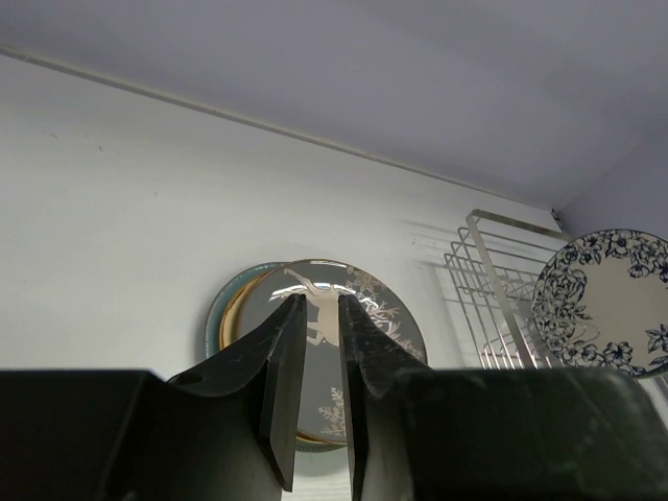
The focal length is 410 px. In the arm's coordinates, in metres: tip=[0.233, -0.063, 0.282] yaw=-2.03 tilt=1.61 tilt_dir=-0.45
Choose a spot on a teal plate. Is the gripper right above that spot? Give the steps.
Teal plate: pixel (215, 320)
Spot straight below the gripper: (198, 474)
Gap right in the image ≈ -0.015 m (measured parallel to the ground, though from here the point appears right of the landing spot)
Gap up in the image ≈ 0.131 m
Image right, in the arm's axes = (cos(yaw), sin(yaw)) = (cos(-2.03), sin(-2.03)) = (-0.443, -0.896)
Image up, in the arm's axes = (-sin(yaw), cos(yaw)) = (0.896, -0.443)
Move = gap right * image right + gap up * image up = -0.015 * (-0.443, -0.896) + 0.131 * (0.896, -0.443) = (0.124, -0.045) m
Target = tip + move = (0.233, -0.063) + (0.124, -0.045) = (0.357, -0.108) m
Distance to move = sqrt(0.124^2 + (-0.045)^2) = 0.132 m
Lined up (within 0.02 m)? 0.132 >= 0.02, so no
